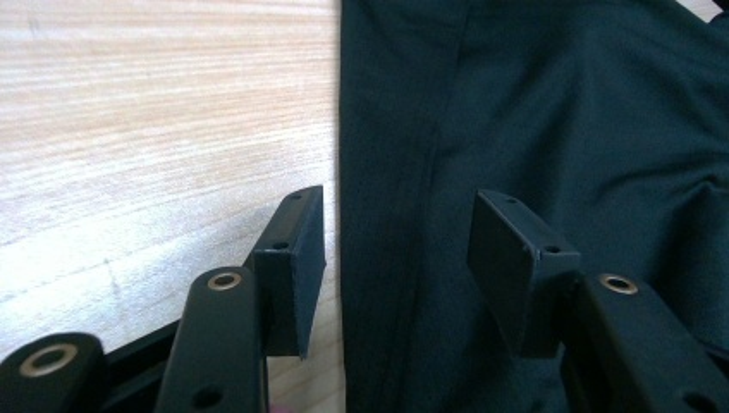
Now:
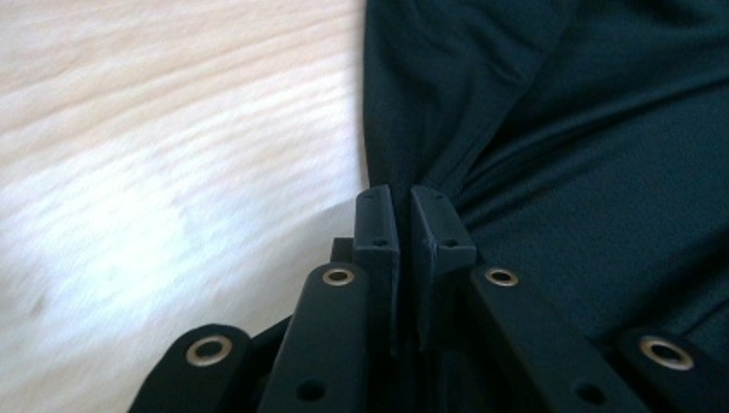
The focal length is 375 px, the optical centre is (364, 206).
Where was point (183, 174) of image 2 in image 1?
hidden
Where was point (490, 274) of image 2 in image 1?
on the gripper
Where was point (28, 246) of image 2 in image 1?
out of view
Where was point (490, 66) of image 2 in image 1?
hidden
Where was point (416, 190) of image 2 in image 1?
on the gripper
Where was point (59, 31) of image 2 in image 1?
[26, 174]
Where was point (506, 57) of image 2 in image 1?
hidden
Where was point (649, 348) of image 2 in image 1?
on the gripper
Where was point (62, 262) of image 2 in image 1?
out of view
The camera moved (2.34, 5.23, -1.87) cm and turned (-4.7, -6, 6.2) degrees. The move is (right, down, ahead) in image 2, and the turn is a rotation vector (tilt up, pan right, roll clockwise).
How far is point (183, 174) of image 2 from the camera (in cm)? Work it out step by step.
In image 1: hidden, so can't triangulate
Depth by eye: about 11.5 cm
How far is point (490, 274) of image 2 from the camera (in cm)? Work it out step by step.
In image 1: it moves with the camera, so can't triangulate
Depth by eye: about 7.2 cm
